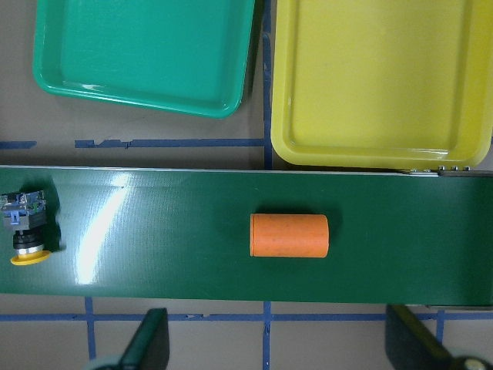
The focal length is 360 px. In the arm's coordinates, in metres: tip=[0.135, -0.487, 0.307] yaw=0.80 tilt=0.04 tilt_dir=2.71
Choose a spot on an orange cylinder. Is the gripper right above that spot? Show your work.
Orange cylinder: pixel (278, 235)
Where the gripper would land: (263, 226)
Gap right in the image ≈ 0.015 m
Gap up in the image ≈ -0.009 m
Image right, in the arm's axes = (cos(yaw), sin(yaw)) = (cos(0.80), sin(0.80)) = (0.697, 0.717)
Image up, in the arm's axes = (-sin(yaw), cos(yaw)) = (-0.717, 0.697)
Move = gap right · image right + gap up · image up = 0.015 · (0.697, 0.717) + (-0.009) · (-0.717, 0.697) = (0.017, 0.004) m
Goal = tip + move = (0.135, -0.487) + (0.017, 0.004) = (0.152, -0.483) m
Length of the move = √(0.017² + 0.004²) = 0.017 m
Lined up (within 0.02 m)? 0.017 < 0.02, so yes
